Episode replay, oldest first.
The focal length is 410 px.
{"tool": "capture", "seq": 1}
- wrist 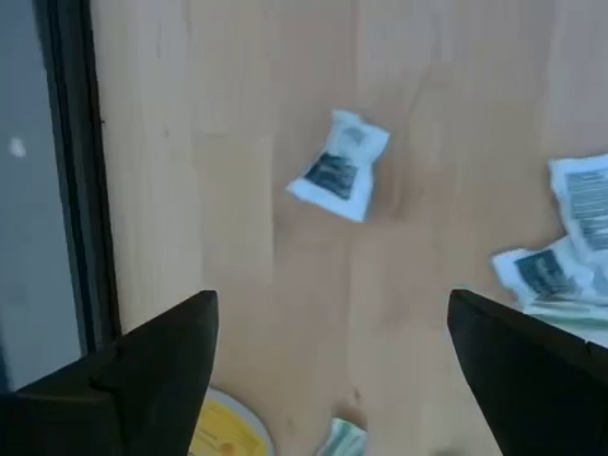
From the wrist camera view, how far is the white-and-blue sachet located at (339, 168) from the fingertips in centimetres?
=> Approximately 12.6 cm.
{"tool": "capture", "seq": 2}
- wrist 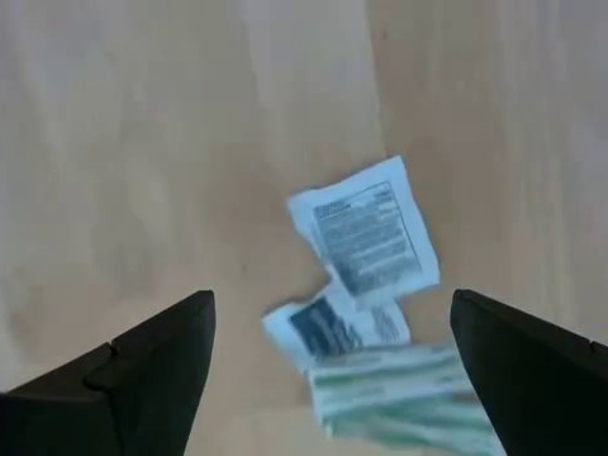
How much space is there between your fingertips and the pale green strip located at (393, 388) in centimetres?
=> Approximately 9.7 cm.
